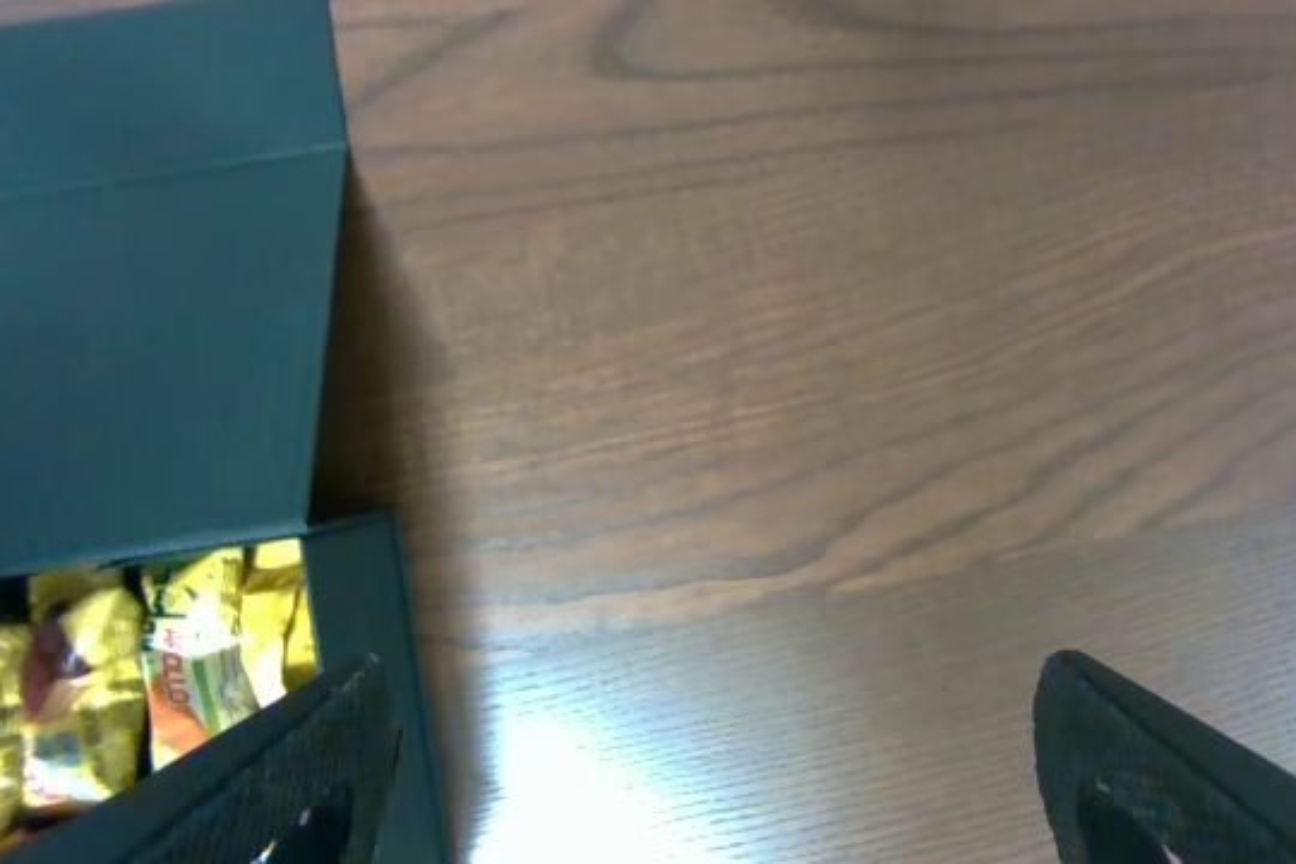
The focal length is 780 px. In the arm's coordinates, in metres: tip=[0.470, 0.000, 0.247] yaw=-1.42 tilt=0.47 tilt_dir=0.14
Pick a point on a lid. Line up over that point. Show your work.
Lid: at (147, 142)
Going straight down, the gripper lands at: (702, 528)
Error right in the image ≈ -0.252 m
Error up in the image ≈ 0.172 m
Image right, in the arm's axes = (cos(yaw), sin(yaw)) = (cos(-1.42), sin(-1.42)) = (0.150, -0.989)
Image up, in the arm's axes = (-sin(yaw), cos(yaw)) = (0.989, 0.150)
Move = error right · image right + error up · image up = -0.252 · (0.150, -0.989) + 0.172 · (0.989, 0.150) = (0.132, 0.275) m
Goal = tip + move = (0.470, 0.000) + (0.132, 0.275) = (0.602, 0.275) m
Distance to move = √(0.132² + 0.275²) = 0.305 m
Already lined up (within 0.02 m)? 0.305 ≥ 0.02, so no
